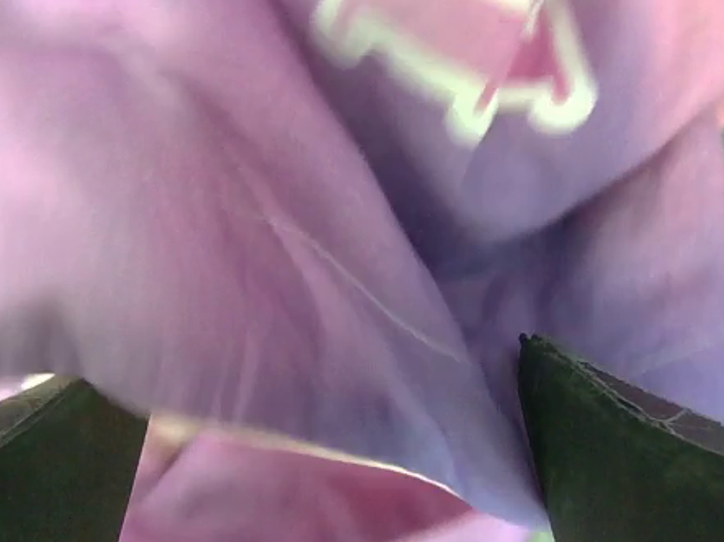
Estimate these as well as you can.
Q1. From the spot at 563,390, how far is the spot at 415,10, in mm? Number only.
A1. 83

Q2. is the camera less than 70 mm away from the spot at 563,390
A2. Nope

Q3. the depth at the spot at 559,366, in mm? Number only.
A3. 125

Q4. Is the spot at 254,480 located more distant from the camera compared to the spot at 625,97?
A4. Yep

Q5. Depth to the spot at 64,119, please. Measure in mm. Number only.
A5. 133

